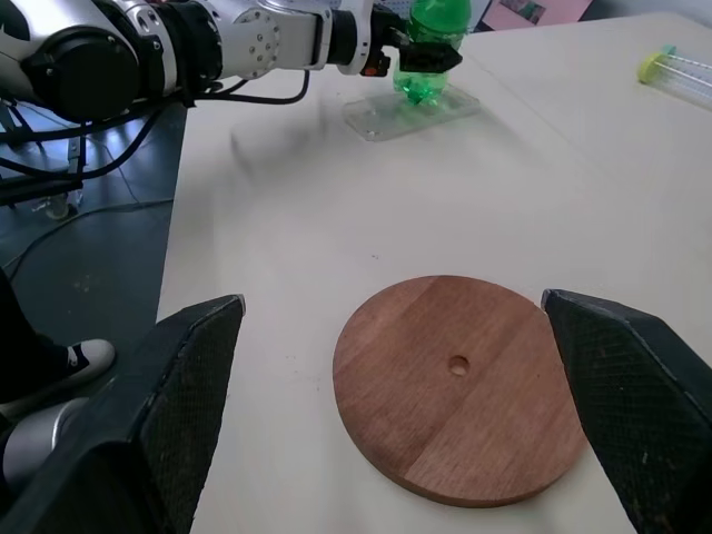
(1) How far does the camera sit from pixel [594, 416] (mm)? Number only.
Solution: 81
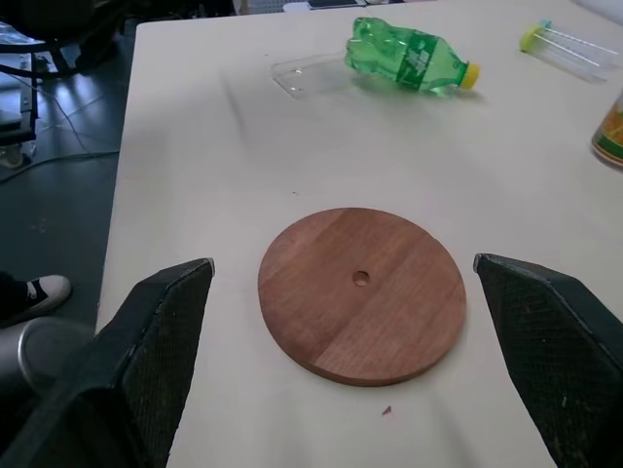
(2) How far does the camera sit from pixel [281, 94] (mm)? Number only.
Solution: 461
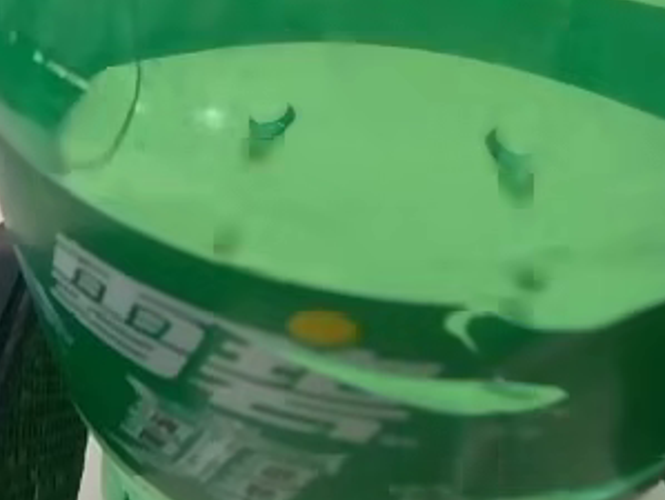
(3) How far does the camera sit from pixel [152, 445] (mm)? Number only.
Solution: 65
